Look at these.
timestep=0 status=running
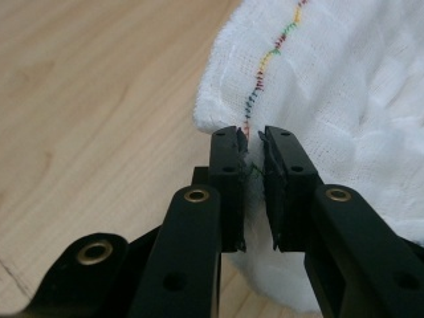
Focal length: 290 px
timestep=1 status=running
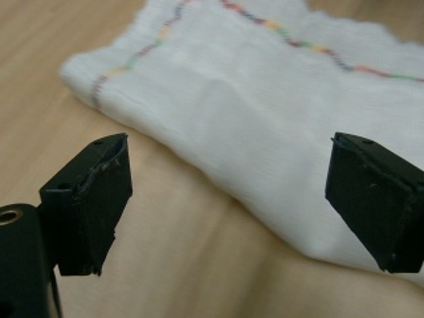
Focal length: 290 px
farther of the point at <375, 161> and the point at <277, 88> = the point at <277, 88>
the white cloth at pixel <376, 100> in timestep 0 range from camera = 6.2 inches
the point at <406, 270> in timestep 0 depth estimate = 1.9 inches
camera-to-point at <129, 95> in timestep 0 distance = 7.6 inches
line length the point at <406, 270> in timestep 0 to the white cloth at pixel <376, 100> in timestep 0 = 5.3 inches
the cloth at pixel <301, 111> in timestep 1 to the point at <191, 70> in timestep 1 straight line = 3.2 inches
